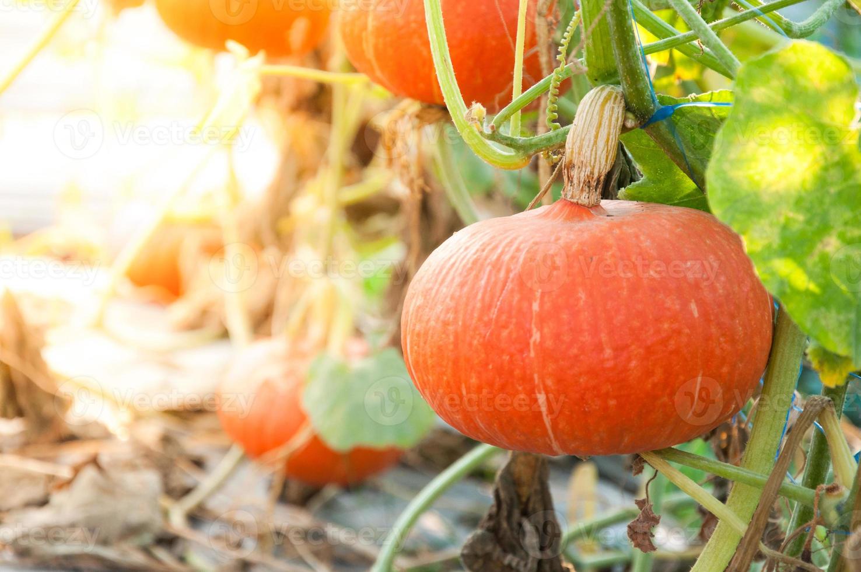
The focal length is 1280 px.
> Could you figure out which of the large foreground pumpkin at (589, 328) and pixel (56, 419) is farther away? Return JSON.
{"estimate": "pixel (56, 419)"}
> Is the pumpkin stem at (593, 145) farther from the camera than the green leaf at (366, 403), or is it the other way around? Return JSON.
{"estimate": "green leaf"}
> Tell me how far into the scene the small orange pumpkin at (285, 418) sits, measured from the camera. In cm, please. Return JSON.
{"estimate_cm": 141.1}
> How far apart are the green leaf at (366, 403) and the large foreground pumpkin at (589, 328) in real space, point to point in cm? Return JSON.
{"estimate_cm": 60.6}
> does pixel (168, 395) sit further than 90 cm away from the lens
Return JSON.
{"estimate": true}
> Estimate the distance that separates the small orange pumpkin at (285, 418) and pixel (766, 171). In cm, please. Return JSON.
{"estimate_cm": 90.8}
